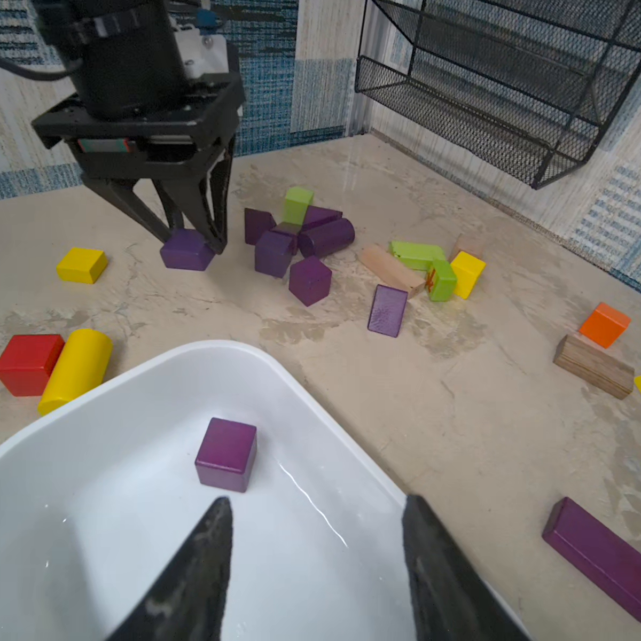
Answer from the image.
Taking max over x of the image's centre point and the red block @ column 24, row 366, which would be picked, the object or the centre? the centre
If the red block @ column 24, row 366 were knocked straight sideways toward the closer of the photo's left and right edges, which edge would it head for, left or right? left
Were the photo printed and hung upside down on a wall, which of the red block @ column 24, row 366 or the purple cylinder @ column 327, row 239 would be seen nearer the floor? the purple cylinder
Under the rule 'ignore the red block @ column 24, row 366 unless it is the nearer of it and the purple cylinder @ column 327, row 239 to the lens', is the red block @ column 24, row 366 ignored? no
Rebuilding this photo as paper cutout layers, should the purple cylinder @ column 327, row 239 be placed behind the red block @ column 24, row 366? yes
